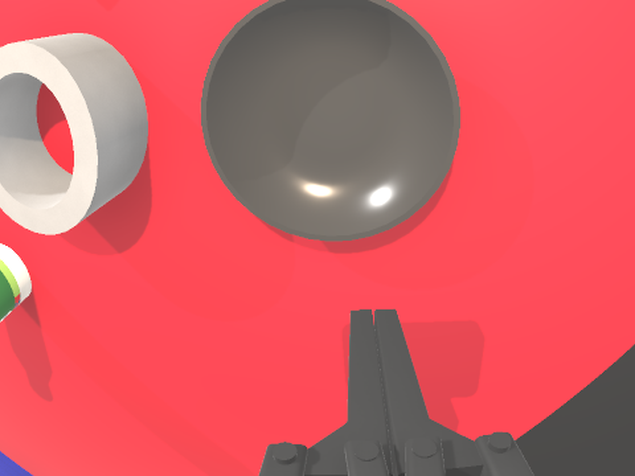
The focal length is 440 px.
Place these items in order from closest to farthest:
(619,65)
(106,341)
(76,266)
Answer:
(619,65)
(76,266)
(106,341)

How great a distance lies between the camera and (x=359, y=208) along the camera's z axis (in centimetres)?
21.4

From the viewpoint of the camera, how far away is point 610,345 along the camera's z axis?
239 millimetres

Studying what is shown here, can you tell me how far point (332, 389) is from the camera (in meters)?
0.295

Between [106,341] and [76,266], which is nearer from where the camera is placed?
[76,266]

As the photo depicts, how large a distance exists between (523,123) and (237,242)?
16.9cm

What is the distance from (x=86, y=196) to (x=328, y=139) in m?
0.126

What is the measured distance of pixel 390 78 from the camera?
0.625ft

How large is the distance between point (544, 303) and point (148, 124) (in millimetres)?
251

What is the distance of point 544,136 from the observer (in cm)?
19.2

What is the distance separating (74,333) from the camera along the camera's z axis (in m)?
0.327

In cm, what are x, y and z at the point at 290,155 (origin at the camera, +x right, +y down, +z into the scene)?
(-1.4, -4.2, 21.8)

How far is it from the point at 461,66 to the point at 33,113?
10.07 inches

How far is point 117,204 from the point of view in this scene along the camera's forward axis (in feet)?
0.844

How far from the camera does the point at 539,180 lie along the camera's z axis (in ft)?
0.663

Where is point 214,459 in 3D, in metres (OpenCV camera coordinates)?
(-0.100, 0.209, 0.373)

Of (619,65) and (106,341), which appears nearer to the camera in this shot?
(619,65)
